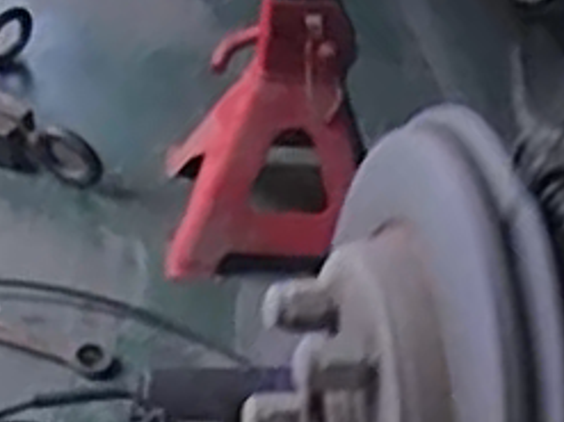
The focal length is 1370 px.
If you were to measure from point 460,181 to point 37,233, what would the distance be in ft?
2.373

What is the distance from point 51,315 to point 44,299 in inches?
0.66

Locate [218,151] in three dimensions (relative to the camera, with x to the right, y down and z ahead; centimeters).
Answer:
(-5.7, -5.3, 121.3)

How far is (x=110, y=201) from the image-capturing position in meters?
1.253

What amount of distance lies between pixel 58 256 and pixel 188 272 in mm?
114

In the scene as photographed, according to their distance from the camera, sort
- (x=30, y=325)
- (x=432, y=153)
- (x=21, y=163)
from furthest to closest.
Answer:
1. (x=21, y=163)
2. (x=30, y=325)
3. (x=432, y=153)

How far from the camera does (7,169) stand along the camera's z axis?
1.280 m

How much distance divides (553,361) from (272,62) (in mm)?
701

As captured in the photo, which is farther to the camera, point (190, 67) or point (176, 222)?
point (190, 67)

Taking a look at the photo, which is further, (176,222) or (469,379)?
(176,222)

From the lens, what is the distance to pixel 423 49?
1557 millimetres

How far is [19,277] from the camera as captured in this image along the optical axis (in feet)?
3.806

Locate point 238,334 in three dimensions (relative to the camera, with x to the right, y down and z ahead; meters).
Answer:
(-0.036, 0.102, 1.140)

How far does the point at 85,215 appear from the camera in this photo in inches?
48.87

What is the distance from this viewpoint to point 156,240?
4.004ft

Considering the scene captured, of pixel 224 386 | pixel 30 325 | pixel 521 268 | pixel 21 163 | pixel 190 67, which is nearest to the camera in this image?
pixel 521 268

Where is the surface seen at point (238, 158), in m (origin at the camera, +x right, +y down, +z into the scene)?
(-0.038, -0.046, 1.200)

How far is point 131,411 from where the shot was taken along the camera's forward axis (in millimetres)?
1039

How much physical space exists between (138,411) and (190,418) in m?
0.052

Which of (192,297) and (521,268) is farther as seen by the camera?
(192,297)

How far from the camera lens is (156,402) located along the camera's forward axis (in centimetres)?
101.1

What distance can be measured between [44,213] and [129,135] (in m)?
0.158

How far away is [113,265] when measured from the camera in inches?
47.18
